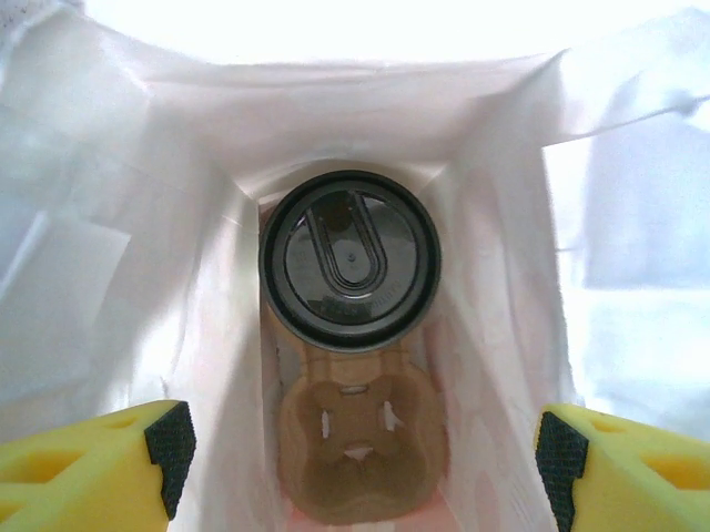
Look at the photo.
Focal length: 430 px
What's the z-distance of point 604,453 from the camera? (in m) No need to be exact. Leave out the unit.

0.07

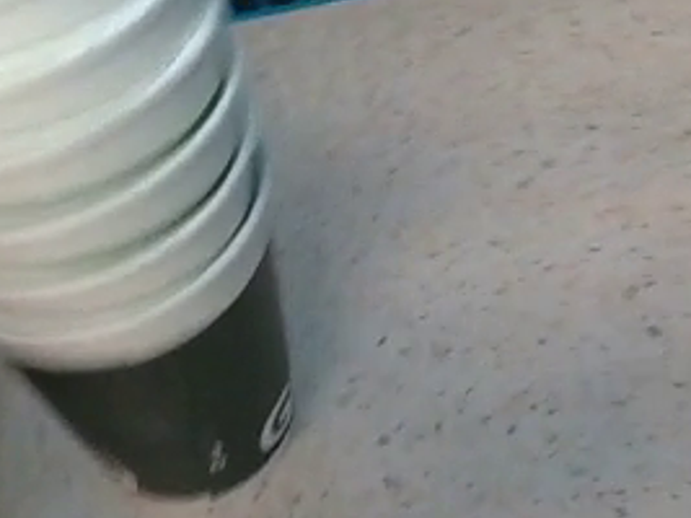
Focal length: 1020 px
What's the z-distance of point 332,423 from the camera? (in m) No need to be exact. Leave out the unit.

0.33

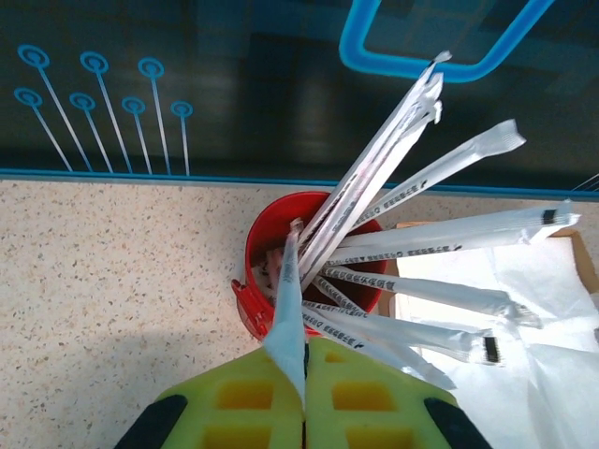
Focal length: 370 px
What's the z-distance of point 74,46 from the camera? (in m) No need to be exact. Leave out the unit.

0.24

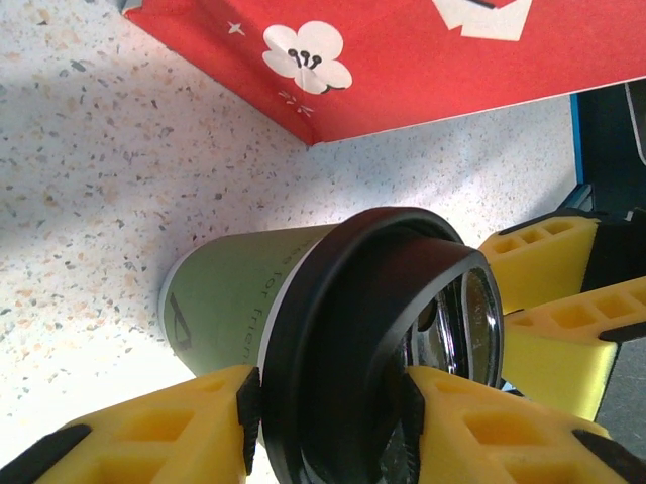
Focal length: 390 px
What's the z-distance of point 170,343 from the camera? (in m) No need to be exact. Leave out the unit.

0.16

